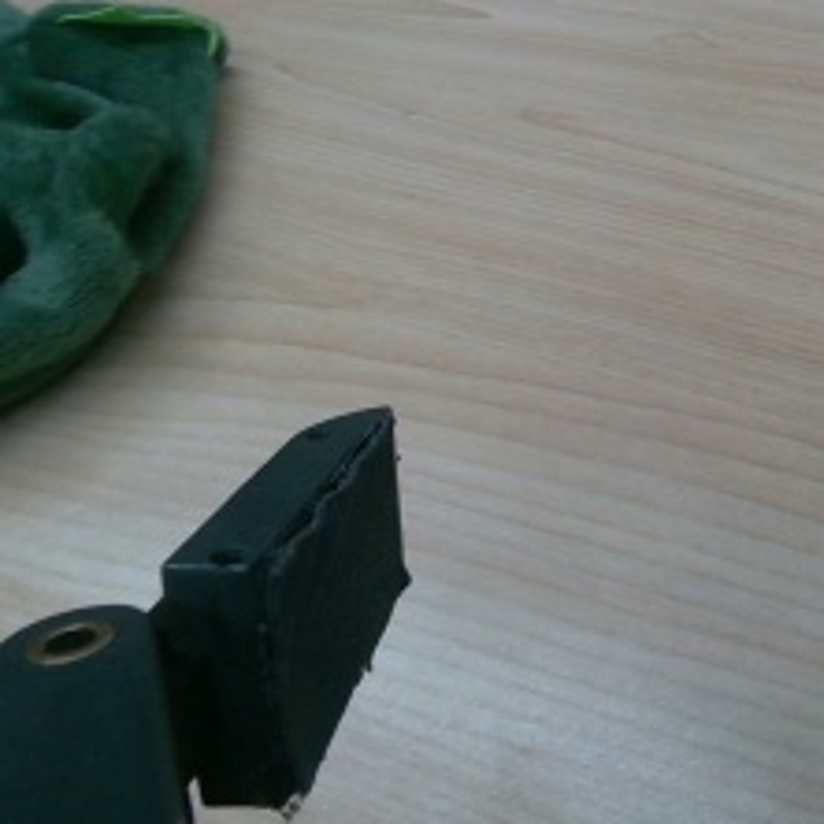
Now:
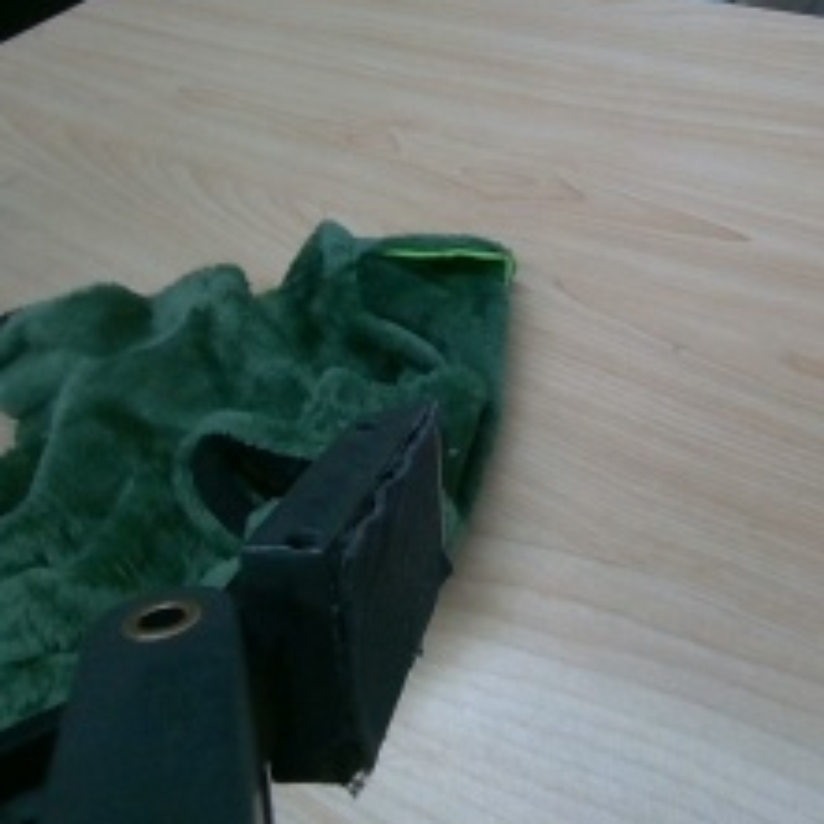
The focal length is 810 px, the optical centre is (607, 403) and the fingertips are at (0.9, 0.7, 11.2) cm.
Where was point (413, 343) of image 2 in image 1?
[89, 100]
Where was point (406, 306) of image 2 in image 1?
[80, 65]
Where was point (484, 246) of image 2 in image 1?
[176, 11]
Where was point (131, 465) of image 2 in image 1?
out of view
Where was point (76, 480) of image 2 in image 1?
out of view
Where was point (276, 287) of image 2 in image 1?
out of view
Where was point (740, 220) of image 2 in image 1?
[481, 0]
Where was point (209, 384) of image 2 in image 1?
out of view
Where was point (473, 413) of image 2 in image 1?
[150, 157]
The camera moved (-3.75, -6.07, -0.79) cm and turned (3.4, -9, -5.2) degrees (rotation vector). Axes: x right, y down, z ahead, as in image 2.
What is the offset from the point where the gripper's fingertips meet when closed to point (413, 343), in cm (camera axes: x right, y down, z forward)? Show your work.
Match in image 1: (89, 100)
Lens distortion: small
Without the rotation = (89, 100) rotated by (-3.4, 9, 5.2) degrees = (285, 139)
Parallax in y = 139 - 343 = -204 px
Pixels from centre = 139 - 403 = -264 px
Depth = (focal length * move down - pixels from centre * move ahead) / parallax = (810 * (-6.07) - (-264) * (-0.79)) / (-204) = (-4916.7 - 208.56) / (-204) = -5125.26 / (-204) = 25.1 cm
Right of the camera = (x - centre x) * depth / focal length = (413 - 607) * 25.1 / 810 = -6.0 cm
Down from the camera = (y - centre y) * depth / focal length = (343 - 403) * 25.1 / 810 = -1.9 cm
From the fingertips = (right, down, depth) - fingertips = (-6.0, -1.9, 25.1) - (0.9, 0.7, 11.2) = (-6.9, -2.6, 13.9) cm
Between the fingers? no
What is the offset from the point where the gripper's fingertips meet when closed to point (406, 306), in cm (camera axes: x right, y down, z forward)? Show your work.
Match in image 1: (80, 65)
Lens distortion: small
Without the rotation = (80, 65) rotated by (-3.4, 9, 5.2) degrees = (281, 108)
Parallax in y = 108 - 306 = -198 px
Pixels from centre = 108 - 403 = -295 px
Depth = (focal length * move down - pixels from centre * move ahead) / parallax = (810 * (-6.07) - (-295) * (-0.79)) / (-198) = (-4916.7 - 233.05) / (-198) = -5149.75 / (-198) = 26.0 cm
Right of the camera = (x - centre x) * depth / focal length = (406 - 607) * 26.0 / 810 = -6.5 cm
Down from the camera = (y - centre y) * depth / focal length = (306 - 403) * 26.0 / 810 = -3.1 cm
From the fingertips = (right, down, depth) - fingertips = (-6.5, -3.1, 26.0) - (0.9, 0.7, 11.2) = (-7.4, -3.8, 14.8) cm
Between the fingers? no
